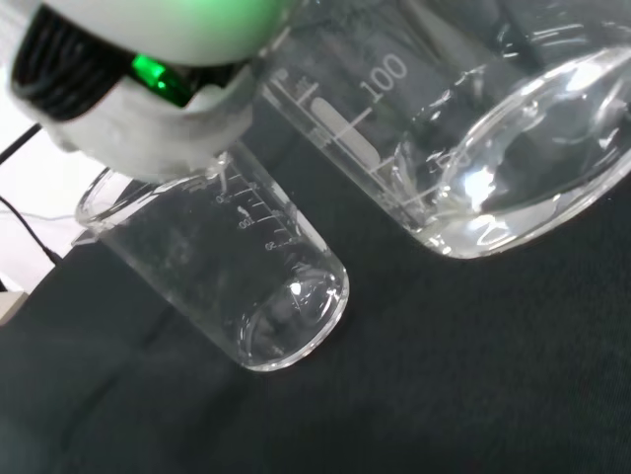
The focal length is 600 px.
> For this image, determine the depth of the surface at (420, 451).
Around 0.184 meters
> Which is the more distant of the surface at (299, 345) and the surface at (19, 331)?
The surface at (19, 331)
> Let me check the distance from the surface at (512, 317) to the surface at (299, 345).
Around 0.087 meters
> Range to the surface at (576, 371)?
Around 0.174 meters
